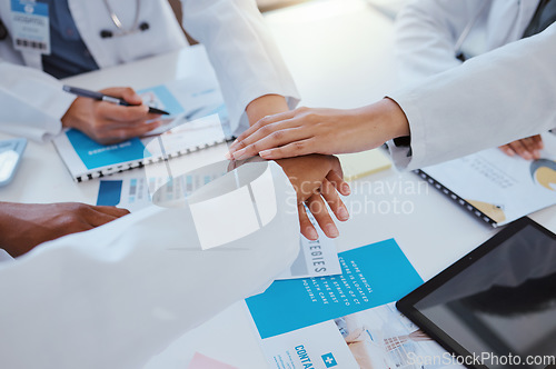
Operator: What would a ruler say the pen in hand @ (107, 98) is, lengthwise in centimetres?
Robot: 15.9 cm
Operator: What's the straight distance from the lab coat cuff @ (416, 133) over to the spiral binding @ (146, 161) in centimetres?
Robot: 36.2 cm
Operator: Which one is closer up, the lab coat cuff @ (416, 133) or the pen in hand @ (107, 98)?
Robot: The lab coat cuff
